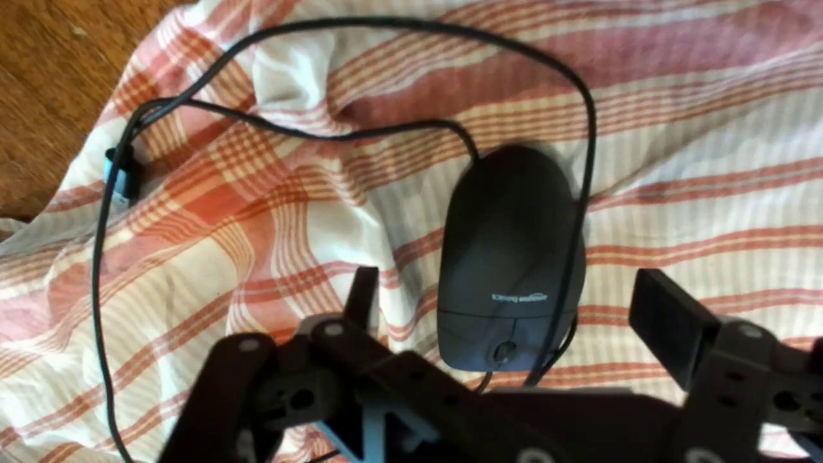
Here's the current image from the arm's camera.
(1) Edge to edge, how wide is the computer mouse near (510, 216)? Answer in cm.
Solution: 5.7 cm
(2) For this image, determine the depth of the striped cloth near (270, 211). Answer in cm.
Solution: 19.6 cm
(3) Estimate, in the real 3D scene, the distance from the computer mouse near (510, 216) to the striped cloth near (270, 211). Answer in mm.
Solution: 98 mm
